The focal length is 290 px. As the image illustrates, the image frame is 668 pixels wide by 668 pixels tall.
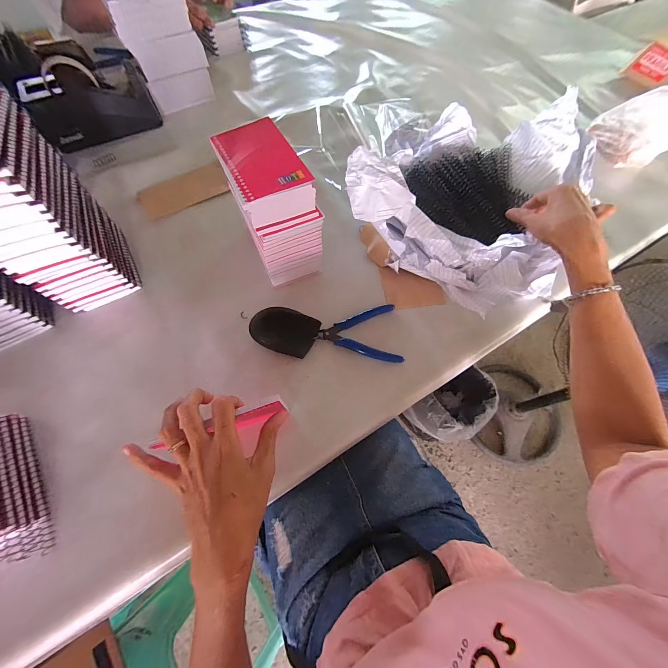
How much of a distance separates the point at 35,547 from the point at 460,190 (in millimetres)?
648

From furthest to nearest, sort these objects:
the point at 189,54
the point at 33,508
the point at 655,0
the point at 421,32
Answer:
the point at 655,0
the point at 421,32
the point at 189,54
the point at 33,508

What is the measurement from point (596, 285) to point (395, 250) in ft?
0.769

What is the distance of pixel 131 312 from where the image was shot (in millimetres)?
421

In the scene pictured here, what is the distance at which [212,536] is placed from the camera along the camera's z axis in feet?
0.756

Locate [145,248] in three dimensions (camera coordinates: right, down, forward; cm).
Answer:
(-30.2, -13.6, 46.1)

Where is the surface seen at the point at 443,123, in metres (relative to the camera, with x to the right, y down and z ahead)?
(0.174, -0.334, 0.459)

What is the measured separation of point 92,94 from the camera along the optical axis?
496 mm

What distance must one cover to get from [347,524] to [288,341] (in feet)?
0.954

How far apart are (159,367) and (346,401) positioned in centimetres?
25.2

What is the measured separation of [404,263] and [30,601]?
0.562 m

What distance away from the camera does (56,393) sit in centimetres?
37.0

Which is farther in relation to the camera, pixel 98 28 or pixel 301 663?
pixel 98 28

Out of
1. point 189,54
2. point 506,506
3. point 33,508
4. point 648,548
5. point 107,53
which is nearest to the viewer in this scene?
point 648,548

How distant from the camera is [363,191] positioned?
1.294ft

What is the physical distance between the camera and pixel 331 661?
0.318 meters

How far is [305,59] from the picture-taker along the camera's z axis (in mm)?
751

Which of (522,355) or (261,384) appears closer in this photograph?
(261,384)

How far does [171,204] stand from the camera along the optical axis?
507 millimetres

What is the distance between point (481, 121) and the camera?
63.5 cm

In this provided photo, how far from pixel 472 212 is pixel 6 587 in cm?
68.7

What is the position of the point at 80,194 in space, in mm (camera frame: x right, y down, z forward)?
(-334, -184, 380)

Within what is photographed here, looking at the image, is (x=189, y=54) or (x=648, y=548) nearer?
(x=648, y=548)
